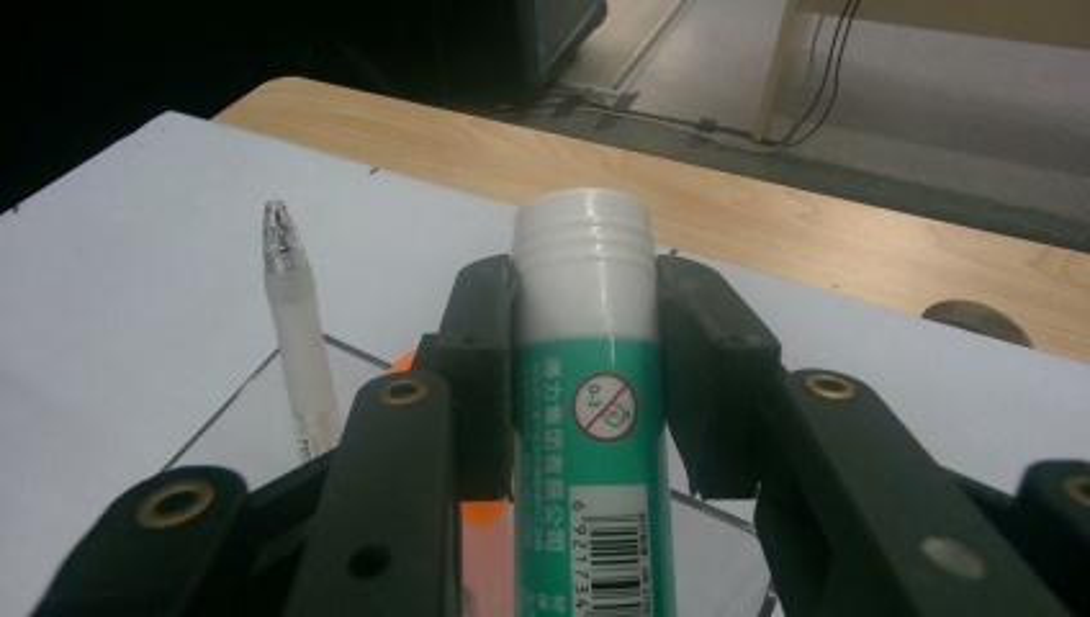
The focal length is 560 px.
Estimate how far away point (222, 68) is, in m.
1.068
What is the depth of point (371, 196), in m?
0.343
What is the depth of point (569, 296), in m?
0.097
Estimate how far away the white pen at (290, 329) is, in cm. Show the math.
Real size ~ 1.1 cm
Endpoints: (275, 333), (320, 324)
Apparent size = sqrt((320 - 275)**2 + (333 - 324)**2) = 46 px
Depth = focal length * real size / apparent size = 560 * 1.1 / 46 = 13.4 cm
